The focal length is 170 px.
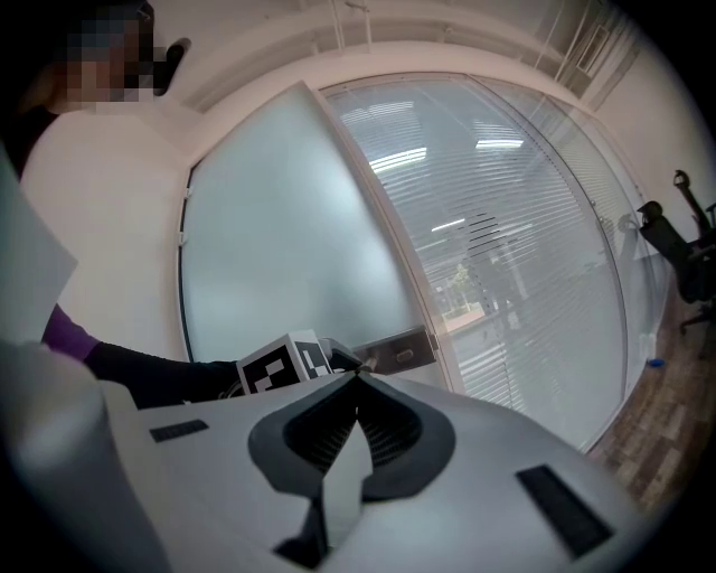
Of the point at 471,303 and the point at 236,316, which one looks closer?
the point at 471,303

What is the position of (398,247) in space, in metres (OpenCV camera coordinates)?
(0.113, -0.109, 0.445)

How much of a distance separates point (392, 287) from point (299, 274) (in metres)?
0.274

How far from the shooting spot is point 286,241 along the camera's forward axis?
513mm

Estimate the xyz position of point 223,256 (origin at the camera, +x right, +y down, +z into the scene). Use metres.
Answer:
(-0.513, -0.119, 0.544)

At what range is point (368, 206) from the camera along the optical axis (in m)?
0.492

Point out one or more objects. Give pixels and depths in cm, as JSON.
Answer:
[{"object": "plate", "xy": [397, 350], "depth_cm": 30.0}, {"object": "door", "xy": [281, 246], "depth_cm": 51.2}]

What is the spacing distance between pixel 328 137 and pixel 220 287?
2.423ft

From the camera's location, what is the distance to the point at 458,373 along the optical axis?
1.249 ft

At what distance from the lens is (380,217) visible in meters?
0.467

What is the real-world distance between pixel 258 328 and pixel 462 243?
66.9cm

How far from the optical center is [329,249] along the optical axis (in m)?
0.492

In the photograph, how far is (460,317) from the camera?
41.2cm

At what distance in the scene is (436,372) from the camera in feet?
1.314

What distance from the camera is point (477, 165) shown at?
1.516ft

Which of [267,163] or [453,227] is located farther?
[267,163]

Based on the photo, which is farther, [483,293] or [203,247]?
[203,247]

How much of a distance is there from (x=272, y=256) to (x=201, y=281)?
1.203ft
